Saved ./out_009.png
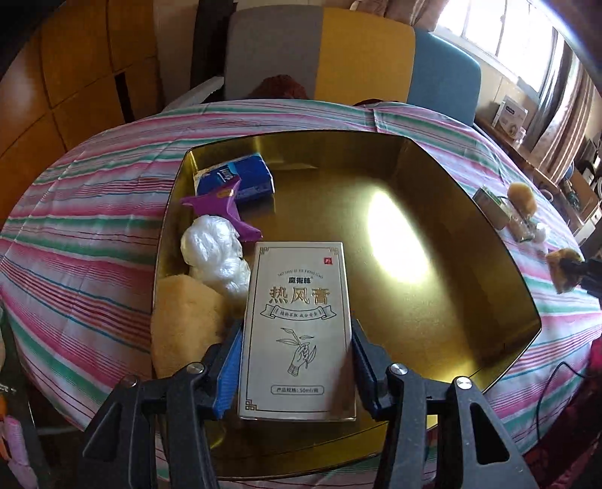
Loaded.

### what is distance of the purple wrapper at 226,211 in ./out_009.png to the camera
roughly 173 mm

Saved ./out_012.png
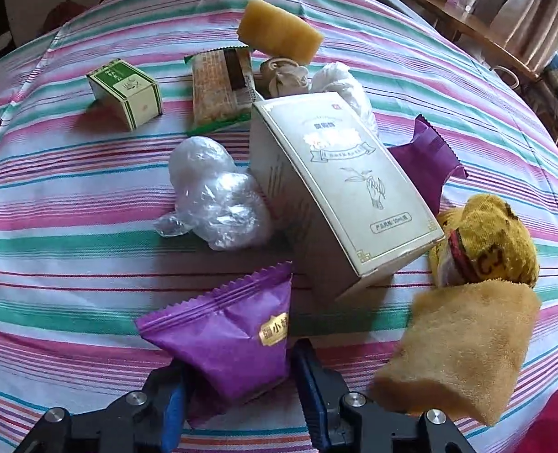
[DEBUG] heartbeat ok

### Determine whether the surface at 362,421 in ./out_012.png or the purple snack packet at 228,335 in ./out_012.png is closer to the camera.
the surface at 362,421 in ./out_012.png

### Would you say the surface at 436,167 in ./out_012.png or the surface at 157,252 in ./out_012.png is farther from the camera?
the surface at 436,167 in ./out_012.png

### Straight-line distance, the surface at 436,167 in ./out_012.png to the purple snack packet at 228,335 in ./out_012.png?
roughly 162 mm

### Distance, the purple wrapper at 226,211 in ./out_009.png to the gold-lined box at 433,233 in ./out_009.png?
roughly 216 mm

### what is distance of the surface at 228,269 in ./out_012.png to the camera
roughly 141 mm

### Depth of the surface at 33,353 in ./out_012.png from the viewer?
roughly 98 mm

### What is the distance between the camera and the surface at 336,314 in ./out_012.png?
roughly 138 mm

